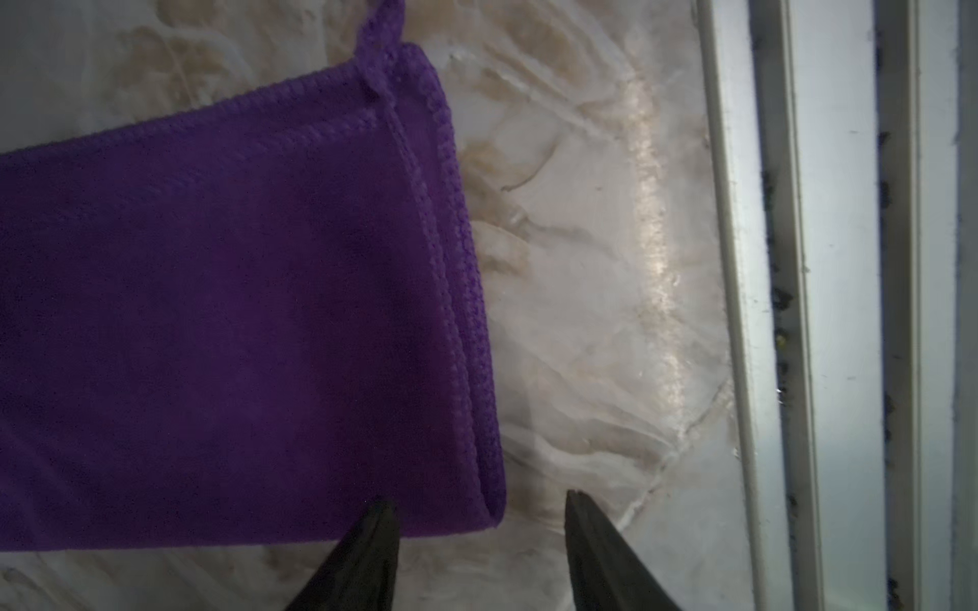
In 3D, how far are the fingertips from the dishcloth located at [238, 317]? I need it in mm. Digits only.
97
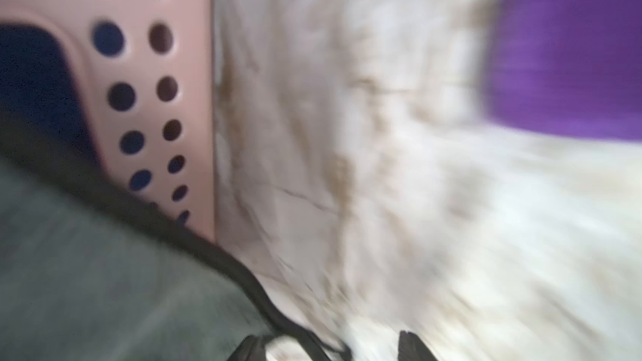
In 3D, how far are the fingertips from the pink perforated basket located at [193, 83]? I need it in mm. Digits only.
102
